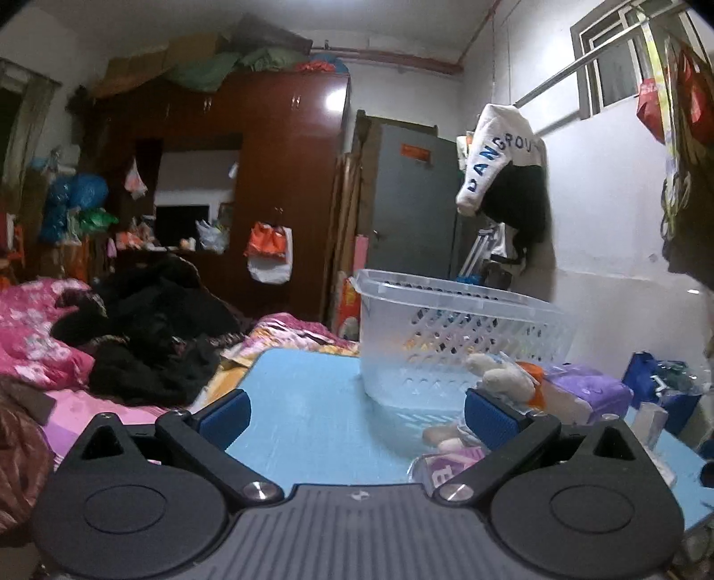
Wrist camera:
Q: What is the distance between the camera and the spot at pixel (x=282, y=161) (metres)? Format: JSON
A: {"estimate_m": 2.319}
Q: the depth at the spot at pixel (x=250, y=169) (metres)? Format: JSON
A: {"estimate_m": 2.324}
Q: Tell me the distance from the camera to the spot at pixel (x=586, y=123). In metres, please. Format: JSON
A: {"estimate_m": 0.982}
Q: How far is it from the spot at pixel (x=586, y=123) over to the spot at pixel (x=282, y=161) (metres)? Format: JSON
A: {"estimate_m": 2.083}
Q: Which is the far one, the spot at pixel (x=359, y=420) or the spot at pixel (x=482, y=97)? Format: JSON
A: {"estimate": "spot at pixel (x=482, y=97)"}
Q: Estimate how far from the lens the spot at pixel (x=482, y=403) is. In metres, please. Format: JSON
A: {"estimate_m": 0.123}
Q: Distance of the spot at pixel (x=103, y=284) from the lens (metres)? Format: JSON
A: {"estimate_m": 1.100}
